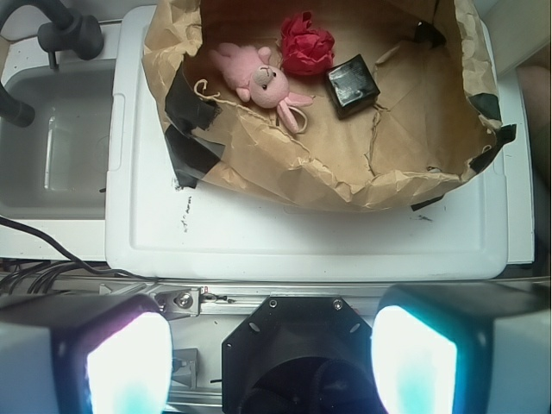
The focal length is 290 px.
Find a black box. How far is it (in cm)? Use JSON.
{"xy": [353, 84], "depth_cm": 27.0}
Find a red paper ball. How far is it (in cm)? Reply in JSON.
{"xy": [308, 45], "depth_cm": 25.5}
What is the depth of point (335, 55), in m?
0.295
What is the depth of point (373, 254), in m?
0.283
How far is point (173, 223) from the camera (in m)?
0.290
